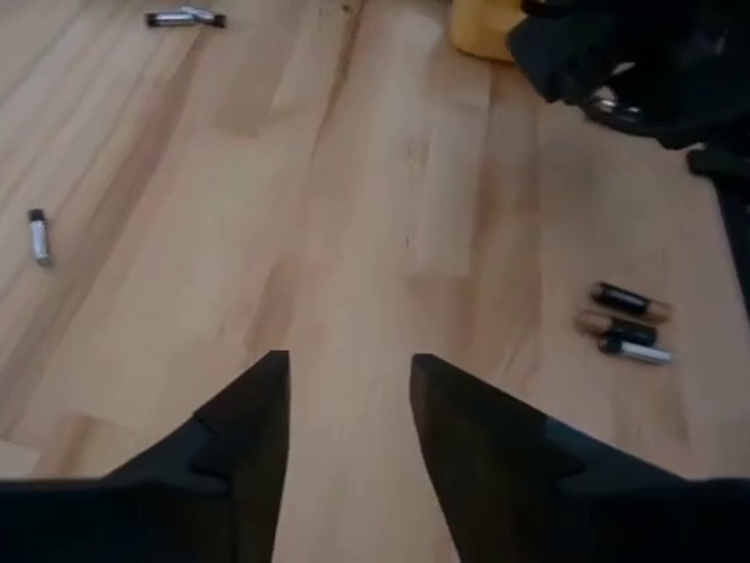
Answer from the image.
(1) Relative to the gripper, how far over to the left or right is the copper-topped battery seen at (x=610, y=296)?
Solution: 202 mm right
(2) After going 440 mm forward, am I still short of the copper-topped battery seen at (x=610, y=296)?
Solution: no
